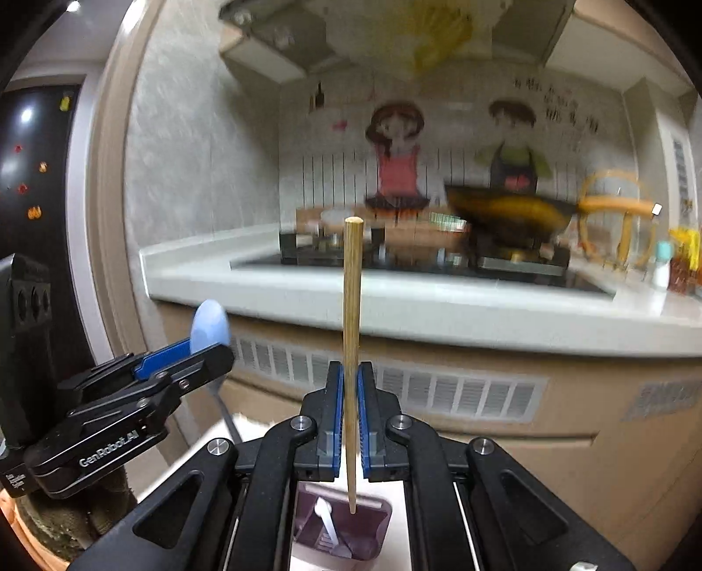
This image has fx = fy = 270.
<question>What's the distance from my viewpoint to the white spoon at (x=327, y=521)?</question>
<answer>24.2 centimetres</answer>
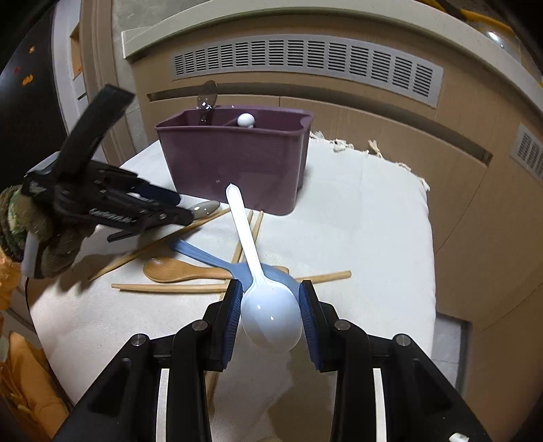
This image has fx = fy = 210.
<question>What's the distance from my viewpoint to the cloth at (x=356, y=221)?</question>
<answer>23.9 centimetres</answer>
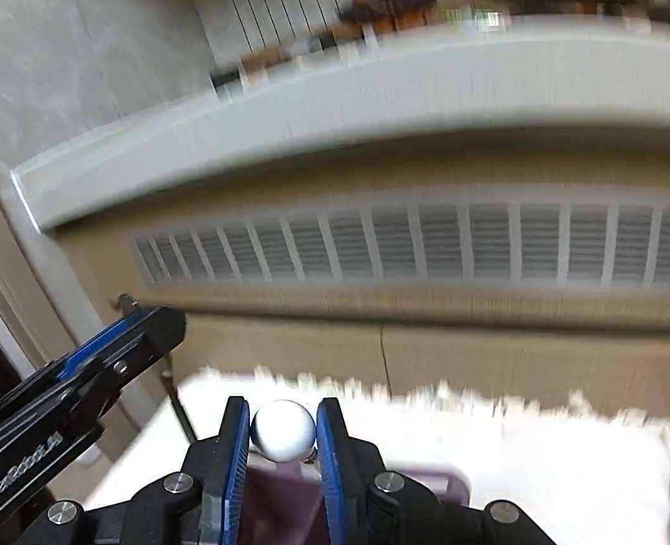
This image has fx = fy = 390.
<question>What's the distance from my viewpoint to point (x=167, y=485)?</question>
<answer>6.8 centimetres</answer>
